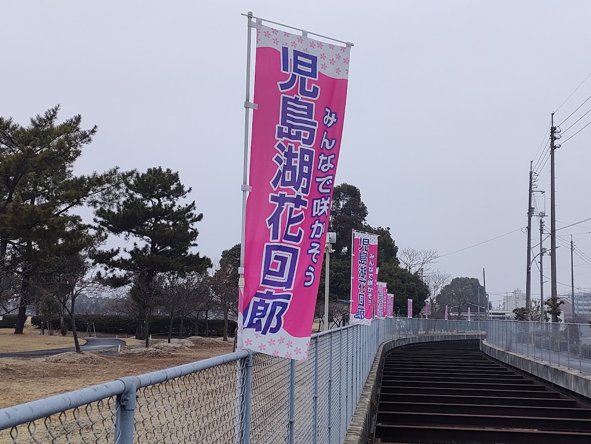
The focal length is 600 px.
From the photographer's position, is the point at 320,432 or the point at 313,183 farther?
the point at 320,432

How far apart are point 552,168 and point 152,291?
973 inches

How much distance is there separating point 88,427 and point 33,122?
117 ft

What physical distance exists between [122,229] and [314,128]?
37145mm

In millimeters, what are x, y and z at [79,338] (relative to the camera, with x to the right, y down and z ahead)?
(-16009, 8623, 44719)

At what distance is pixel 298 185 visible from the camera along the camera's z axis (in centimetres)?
467

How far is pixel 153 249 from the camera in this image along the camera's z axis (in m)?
40.2

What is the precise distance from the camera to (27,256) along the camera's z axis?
3231 cm

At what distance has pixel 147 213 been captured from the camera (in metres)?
39.7

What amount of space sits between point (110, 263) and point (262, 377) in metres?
37.4

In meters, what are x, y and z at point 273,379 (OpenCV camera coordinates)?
(-0.16, 1.14, 4.39)

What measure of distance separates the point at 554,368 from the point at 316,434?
14474mm

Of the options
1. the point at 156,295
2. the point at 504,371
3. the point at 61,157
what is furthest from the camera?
the point at 156,295

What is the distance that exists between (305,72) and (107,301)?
245 feet

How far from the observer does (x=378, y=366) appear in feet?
67.5

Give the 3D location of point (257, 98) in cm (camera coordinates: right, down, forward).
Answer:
(-29, -94, 461)

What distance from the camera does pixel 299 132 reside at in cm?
476

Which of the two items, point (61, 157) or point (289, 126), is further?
point (61, 157)

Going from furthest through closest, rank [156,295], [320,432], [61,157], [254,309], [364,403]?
[156,295] → [61,157] → [364,403] → [320,432] → [254,309]

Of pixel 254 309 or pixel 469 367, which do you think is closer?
pixel 254 309

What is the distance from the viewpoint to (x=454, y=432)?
11164 mm

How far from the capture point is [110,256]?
39.4 meters

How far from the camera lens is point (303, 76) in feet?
15.9
